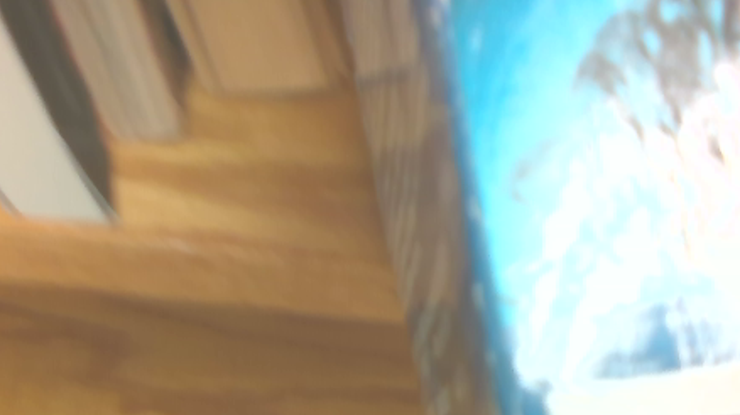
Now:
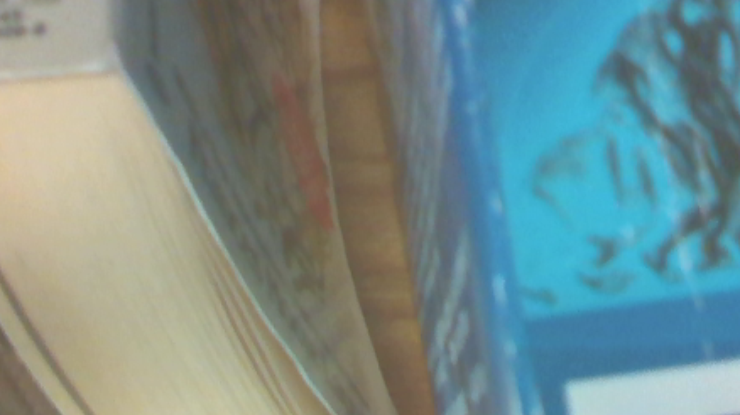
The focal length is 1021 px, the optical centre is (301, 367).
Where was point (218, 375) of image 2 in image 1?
out of view
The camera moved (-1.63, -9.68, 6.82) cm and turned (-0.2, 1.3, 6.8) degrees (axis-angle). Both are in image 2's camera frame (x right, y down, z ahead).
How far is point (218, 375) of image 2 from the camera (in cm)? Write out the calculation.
Match in image 1: out of view, so can't triangulate
Estimated depth ≈ 13.9 cm
